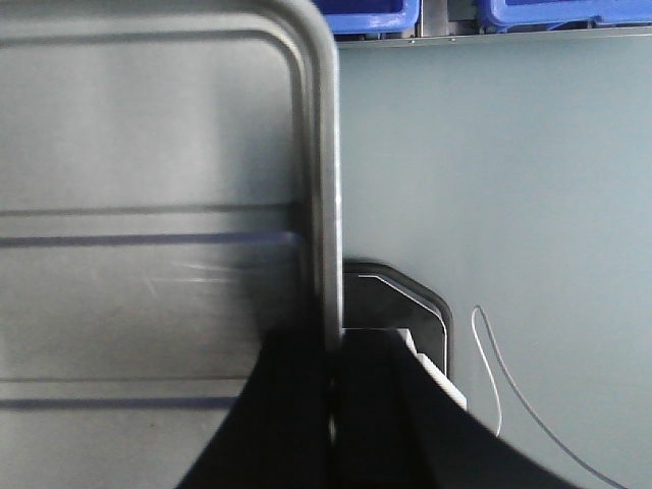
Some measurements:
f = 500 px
Operator: farther from camera: the spot at pixel (11, 254) than the spot at pixel (223, 458)? Return a boolean.
Robot: True
Operator: Kindly provide the distance between the spot at pixel (446, 345) and the spot at pixel (202, 197). Round it. Use a full sentence.
Robot: The spot at pixel (446, 345) and the spot at pixel (202, 197) are 34 in apart.
Operator: How far is the spot at pixel (446, 345) from where the picture was taken? Round it. Use a full sentence.
Robot: Looking through the camera, the spot at pixel (446, 345) is about 35 in away.
Operator: Work out how far the spot at pixel (193, 259) is from the camera's viewpoint. Round it. Use a full sentence.
Robot: The scene depth at the spot at pixel (193, 259) is 4 in.
